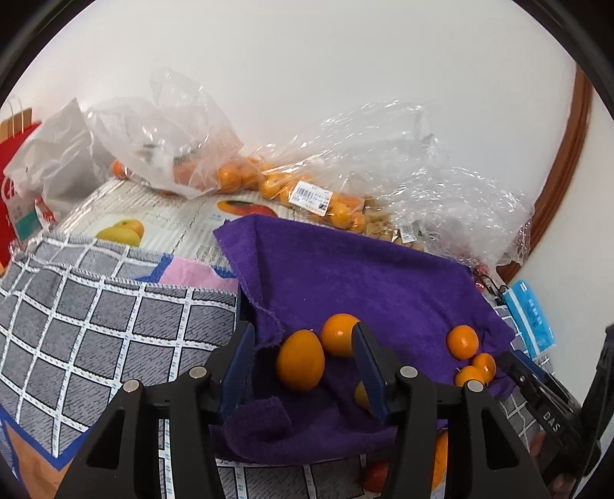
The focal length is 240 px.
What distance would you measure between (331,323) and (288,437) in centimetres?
9.1

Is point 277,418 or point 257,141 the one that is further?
point 257,141

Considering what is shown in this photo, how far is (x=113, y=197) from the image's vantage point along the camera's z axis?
9.02 inches

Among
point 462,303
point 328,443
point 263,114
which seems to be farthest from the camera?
point 263,114

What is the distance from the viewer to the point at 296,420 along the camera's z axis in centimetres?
11.5

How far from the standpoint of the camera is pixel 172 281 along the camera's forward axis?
7.00 inches

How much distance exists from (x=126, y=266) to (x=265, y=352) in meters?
0.149

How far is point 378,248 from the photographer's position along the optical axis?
0.905 ft

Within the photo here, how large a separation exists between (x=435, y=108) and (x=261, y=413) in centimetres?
49.6

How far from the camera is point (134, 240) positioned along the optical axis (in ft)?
0.633

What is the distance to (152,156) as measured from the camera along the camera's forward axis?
0.706ft

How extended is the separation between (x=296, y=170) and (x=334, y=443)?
1.067 ft

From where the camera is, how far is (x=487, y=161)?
1.201 ft

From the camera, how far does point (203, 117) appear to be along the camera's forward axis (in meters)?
0.174

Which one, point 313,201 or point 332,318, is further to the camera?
point 313,201

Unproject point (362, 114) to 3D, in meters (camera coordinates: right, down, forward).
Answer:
(0.082, -0.214, 0.274)

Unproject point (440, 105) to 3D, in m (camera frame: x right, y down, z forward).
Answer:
(0.253, -0.299, 0.304)
